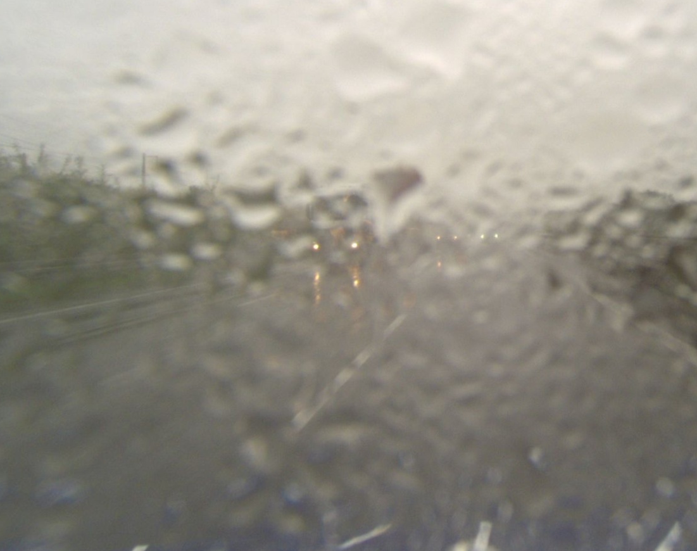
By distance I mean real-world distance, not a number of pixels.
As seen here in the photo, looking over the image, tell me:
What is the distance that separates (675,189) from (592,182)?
44 cm

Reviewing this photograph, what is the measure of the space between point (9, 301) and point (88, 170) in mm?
18380

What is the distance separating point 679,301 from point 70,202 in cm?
2514

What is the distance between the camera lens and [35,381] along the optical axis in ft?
25.2

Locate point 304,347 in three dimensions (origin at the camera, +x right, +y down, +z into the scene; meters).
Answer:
(-0.46, 0.99, 8.63)

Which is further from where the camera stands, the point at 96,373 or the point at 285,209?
the point at 285,209

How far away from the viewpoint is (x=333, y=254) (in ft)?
92.5

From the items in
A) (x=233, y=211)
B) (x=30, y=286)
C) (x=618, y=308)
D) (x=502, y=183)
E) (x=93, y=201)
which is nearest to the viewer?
(x=502, y=183)

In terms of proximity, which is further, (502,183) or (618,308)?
(618,308)

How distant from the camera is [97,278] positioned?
21.1 metres

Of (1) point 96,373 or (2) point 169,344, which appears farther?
(2) point 169,344

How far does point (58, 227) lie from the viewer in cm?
2567

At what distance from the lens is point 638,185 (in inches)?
102

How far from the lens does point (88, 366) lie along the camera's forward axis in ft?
27.1

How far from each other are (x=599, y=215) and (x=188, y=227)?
115 feet

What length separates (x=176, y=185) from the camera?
4158 cm

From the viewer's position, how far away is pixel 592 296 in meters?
12.3

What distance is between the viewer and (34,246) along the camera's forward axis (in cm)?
2315

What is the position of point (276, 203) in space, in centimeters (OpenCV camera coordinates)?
(-592, -712, 5890)

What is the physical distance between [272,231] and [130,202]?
14.5m

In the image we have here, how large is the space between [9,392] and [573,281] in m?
13.1

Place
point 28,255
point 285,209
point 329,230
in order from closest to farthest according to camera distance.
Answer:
point 28,255 < point 329,230 < point 285,209

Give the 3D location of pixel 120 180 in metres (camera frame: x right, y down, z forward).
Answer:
(-11.98, -5.53, 36.33)
